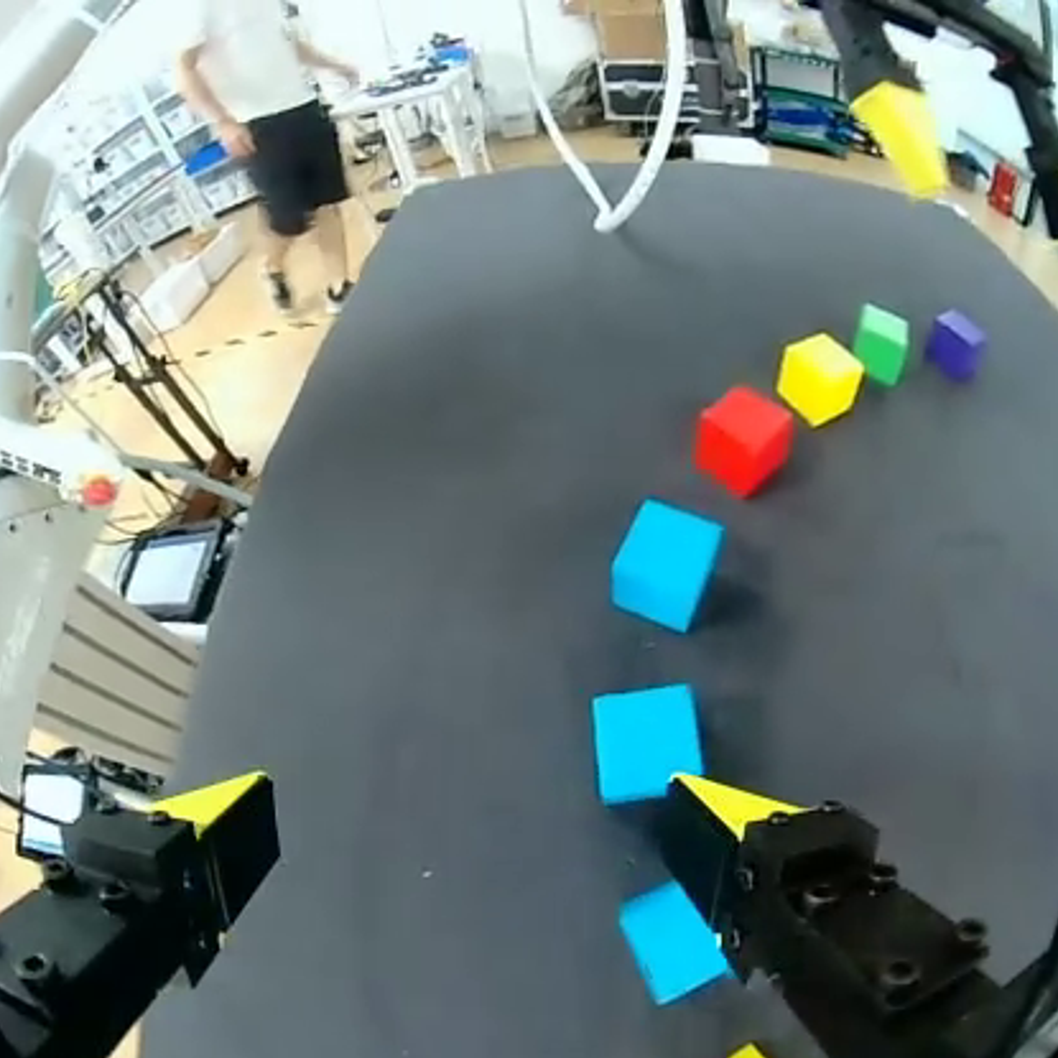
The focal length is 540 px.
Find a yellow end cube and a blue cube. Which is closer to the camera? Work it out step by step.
Yellow end cube: pixel (819, 376), depth ~ 20.0 cm
Blue cube: pixel (666, 554), depth ~ 17.1 cm
Compare the depths: 17.1 < 20.0
Closer to the camera: blue cube
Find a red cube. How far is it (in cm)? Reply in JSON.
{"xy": [745, 432], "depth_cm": 19.0}
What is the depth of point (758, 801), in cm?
8.2
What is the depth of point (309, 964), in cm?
15.3
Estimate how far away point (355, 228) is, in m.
2.28
